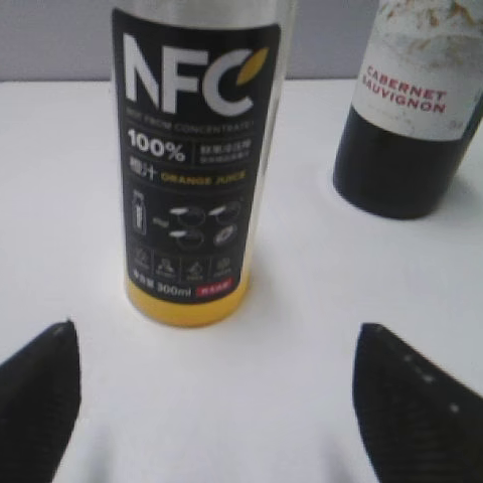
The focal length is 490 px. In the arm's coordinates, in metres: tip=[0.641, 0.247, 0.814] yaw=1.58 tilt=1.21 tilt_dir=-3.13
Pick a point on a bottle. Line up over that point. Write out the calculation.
Bottle: pixel (437, 57)
Spot straight below the gripper: (212, 459)
Gap right in the picture ≈ 0.087 m
Gap up in the picture ≈ 0.127 m
Picture right, in the arm's axes = (cos(yaw), sin(yaw)) = (cos(1.58), sin(1.58)) = (-0.009, 1.000)
Picture up, in the arm's axes = (-sin(yaw), cos(yaw)) = (-1.000, -0.009)
Move = gap right * picture right + gap up * picture up = 0.087 * (-0.009, 1.000) + 0.127 * (-1.000, -0.009) = (-0.128, 0.086) m
New position = tip + move = (0.641, 0.247) + (-0.128, 0.086) = (0.513, 0.333) m
Distance to move = sqrt((-0.128)^2 + 0.086^2) = 0.154 m
Lined up to begin with (within 0.02 m)? 0.154 >= 0.02, so no
